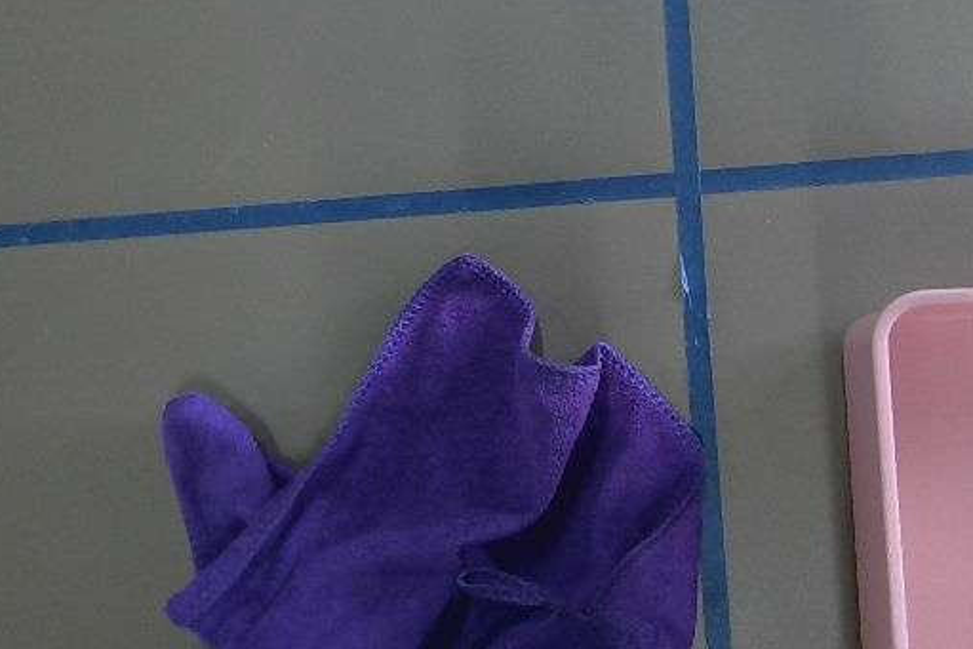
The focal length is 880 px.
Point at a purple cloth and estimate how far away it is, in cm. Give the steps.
Position in the image: (484, 547)
Opposite edges: (174, 483), (699, 483)
Span in the image = 699 - 174 = 525 px
Physical span ~ 21.8 cm
Distance from the camera = focal length * physical span / span in the image = 880 * 21.8 / 525 = 36.5 cm
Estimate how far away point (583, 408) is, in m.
0.331
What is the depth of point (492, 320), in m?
0.362
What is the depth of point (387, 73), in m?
0.373
